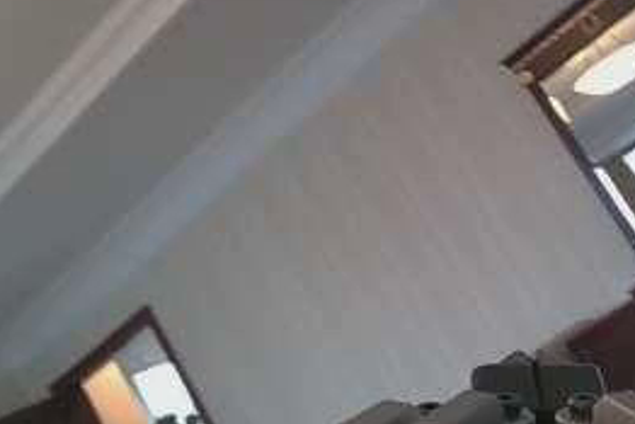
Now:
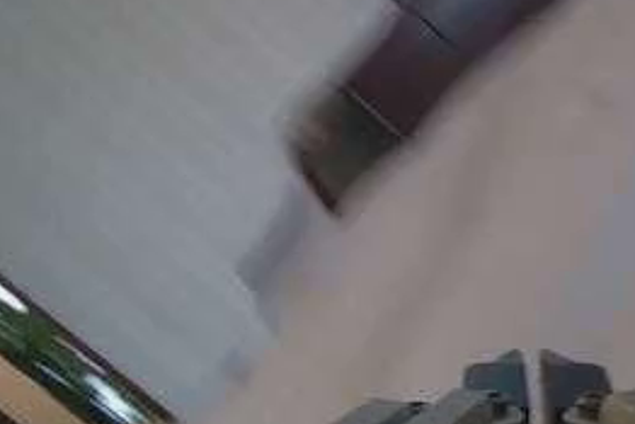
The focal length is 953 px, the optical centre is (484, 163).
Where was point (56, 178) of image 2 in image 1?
[282, 336]
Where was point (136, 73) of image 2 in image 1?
[383, 264]
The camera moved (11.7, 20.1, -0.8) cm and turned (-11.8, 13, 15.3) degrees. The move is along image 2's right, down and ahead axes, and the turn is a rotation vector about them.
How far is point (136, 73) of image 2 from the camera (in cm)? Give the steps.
In image 1: (383, 264)
Lens distortion: small
With the camera's turn undone = (383, 264) rotated by (11.8, -13, -15.3) degrees = (163, 123)
Disparity in y = 123 - 73 = 50 px
Pixels from centre = 123 - 163 = -40 px
Depth = (focal length * move down - pixels from centre * move ahead) / disparity = (953 * 20.1 - (-40) * (-0.8)) / 50 = (19155.3 - 32) / 50 = 19123.3 / 50 = 382.5 cm
